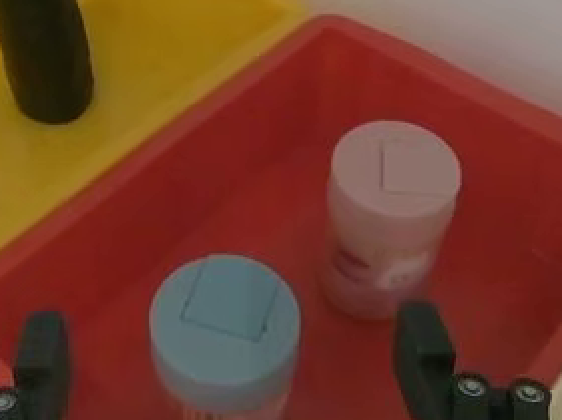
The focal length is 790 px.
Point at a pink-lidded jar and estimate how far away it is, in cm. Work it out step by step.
Location: (395, 186)
Endpoints: (330, 210), (445, 233)
Span in pixels = √((445 − 330)² + (233 − 210)²) = 117 px
Physical span ≈ 4.8 cm
Distance from the camera = focal length × physical span ÷ span in pixels = 790 × 4.8 ÷ 117 = 32.4 cm
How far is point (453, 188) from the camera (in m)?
0.305
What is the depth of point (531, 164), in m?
0.359
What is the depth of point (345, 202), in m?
0.305
